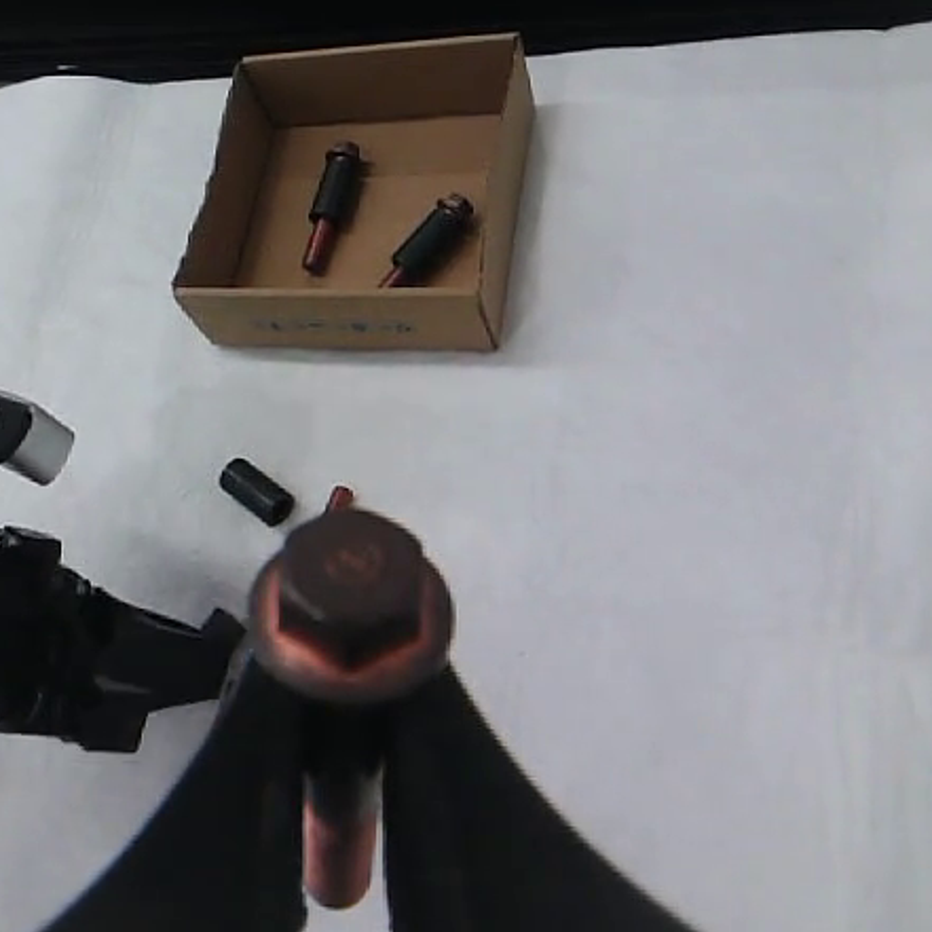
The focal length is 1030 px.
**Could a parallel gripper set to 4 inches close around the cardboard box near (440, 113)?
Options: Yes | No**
No

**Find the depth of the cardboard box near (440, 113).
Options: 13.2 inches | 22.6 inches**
22.6 inches

